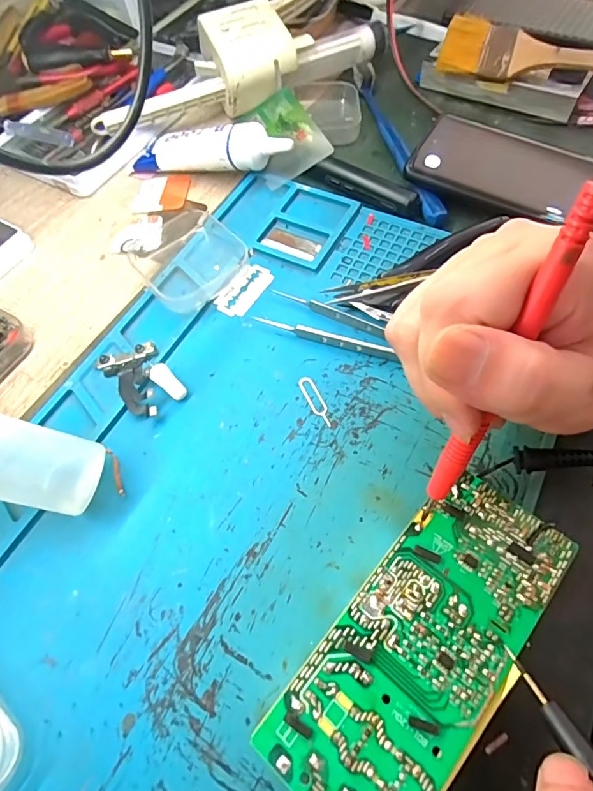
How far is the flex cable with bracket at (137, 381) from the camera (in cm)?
25.6
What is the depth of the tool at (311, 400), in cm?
24.7
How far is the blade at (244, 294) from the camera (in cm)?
28.9
